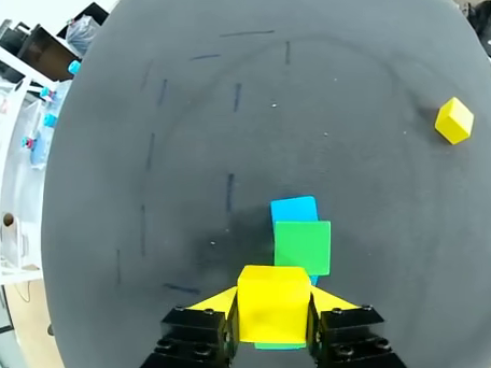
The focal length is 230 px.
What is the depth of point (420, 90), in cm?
18.3
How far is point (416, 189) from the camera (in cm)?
17.5
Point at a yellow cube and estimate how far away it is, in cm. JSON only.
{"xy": [275, 296], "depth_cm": 9.1}
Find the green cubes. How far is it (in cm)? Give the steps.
Position in the image: (304, 246)
Edge pixels: (275, 248), (330, 248)
Size in pixels = 330 - 275 = 55 px
Physical size ≈ 3.0 cm
Distance = focal length × physical size / size in pixels = 230 × 3.0 / 55 = 12.5 cm
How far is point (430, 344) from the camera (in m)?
0.16
